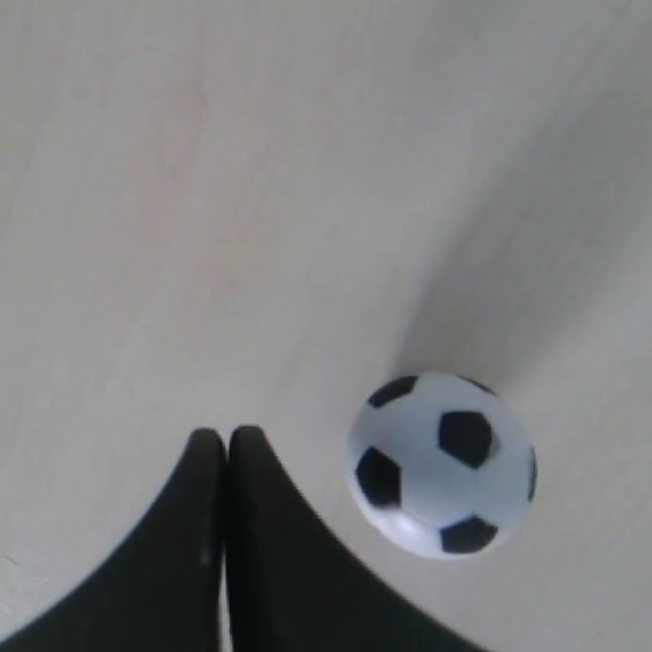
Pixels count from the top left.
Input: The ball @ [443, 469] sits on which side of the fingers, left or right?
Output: right
